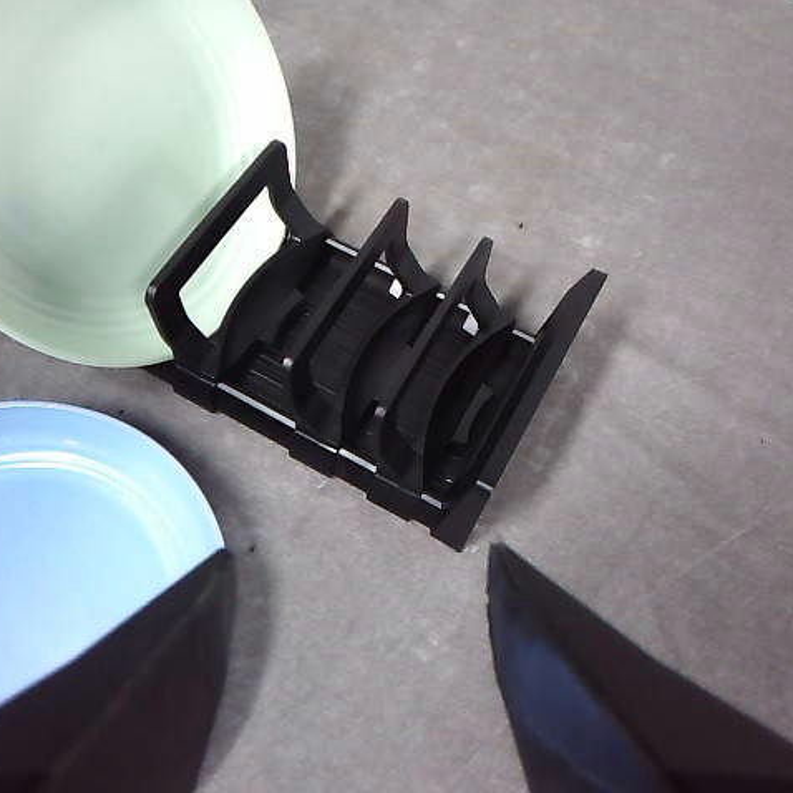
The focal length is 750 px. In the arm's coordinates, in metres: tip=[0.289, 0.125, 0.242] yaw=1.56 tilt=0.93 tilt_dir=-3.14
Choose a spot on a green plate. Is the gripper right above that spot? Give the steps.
Green plate: at (67, 163)
Spot straight below the gripper: (365, 744)
Error right in the picture ≈ -0.131 m
Error up in the picture ≈ 0.222 m
Picture right, in the arm's axes = (cos(yaw), sin(yaw)) = (cos(1.56), sin(1.56)) = (0.011, 1.000)
Picture up, in the arm's axes = (-sin(yaw), cos(yaw)) = (-1.000, 0.011)
Move = error right × picture right + error up × picture up = -0.131 × (0.011, 1.000) + 0.222 × (-1.000, 0.011) = (-0.223, -0.129) m
Target = tip + move = (0.289, 0.125) + (-0.223, -0.129) = (0.066, -0.004) m
Distance to move = √((-0.223)² + (-0.129)²) = 0.258 m
Lined up (within 0.02 m)? 0.258 ≥ 0.02, so no
